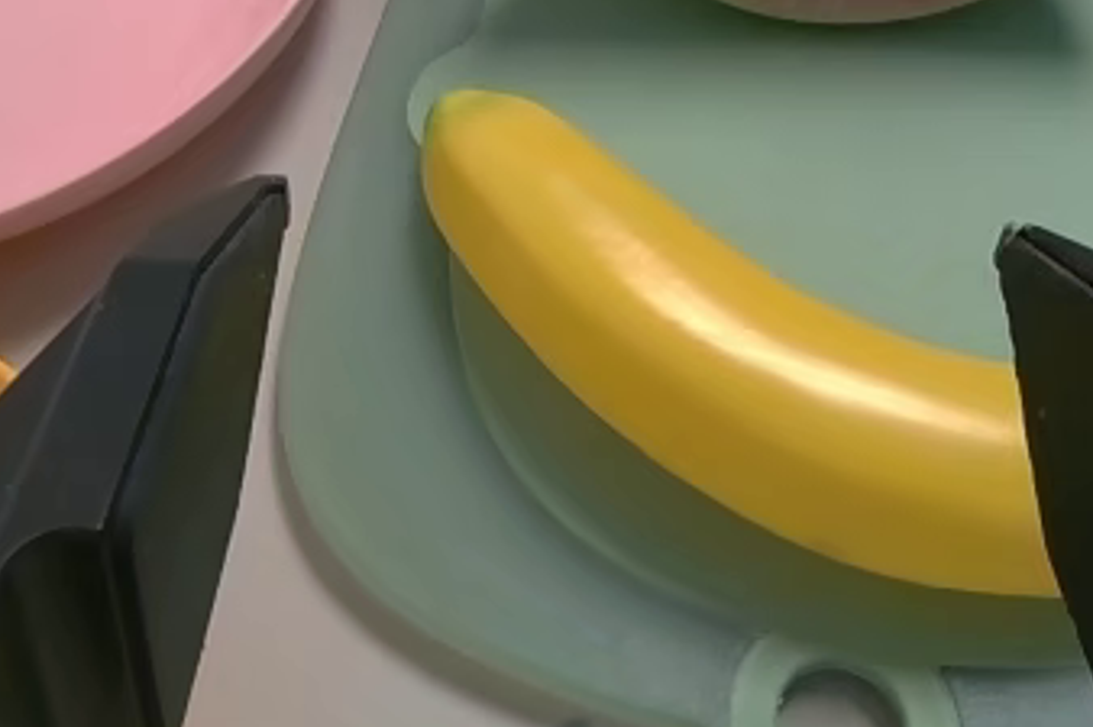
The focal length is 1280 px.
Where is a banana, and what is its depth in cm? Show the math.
Location: (865, 441)
Edges: (677, 472), (781, 282)
Size in the image = √((781 - 677)² + (472 - 282)²) = 217 px
Actual size ≈ 3.5 cm
Depth = focal length × actual size / size in the image = 1280 × 3.5 / 217 = 20.6 cm
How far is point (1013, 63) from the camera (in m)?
0.273
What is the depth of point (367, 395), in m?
0.237
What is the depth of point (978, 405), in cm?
19.6
